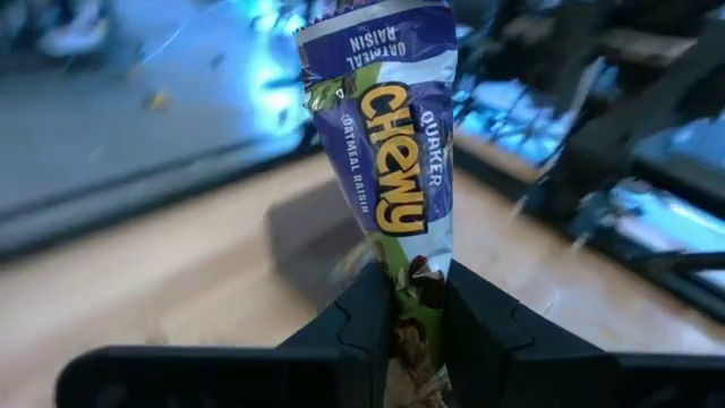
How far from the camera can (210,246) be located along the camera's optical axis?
1.491ft

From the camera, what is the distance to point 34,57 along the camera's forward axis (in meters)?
2.70

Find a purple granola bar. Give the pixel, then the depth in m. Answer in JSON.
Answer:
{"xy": [389, 147], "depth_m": 0.084}

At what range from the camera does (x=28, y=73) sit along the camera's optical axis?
8.268 feet

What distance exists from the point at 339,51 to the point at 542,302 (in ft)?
1.65

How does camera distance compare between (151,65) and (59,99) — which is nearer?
(59,99)

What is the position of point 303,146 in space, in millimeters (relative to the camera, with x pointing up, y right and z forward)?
(111, -115, 670)

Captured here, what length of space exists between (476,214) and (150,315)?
1.602 feet

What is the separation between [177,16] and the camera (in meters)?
3.96

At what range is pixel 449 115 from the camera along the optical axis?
0.273 feet

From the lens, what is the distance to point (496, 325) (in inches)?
2.51

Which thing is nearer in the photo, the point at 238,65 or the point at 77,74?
the point at 77,74

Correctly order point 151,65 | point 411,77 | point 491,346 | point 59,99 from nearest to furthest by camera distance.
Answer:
1. point 491,346
2. point 411,77
3. point 59,99
4. point 151,65

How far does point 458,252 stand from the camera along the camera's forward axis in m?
0.54

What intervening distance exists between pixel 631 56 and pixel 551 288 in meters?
0.36

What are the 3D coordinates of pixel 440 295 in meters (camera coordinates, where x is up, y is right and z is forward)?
(-0.020, 0.017, 0.085)

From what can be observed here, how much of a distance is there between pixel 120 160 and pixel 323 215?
2.03 m

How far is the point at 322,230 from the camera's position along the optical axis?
49.5 cm
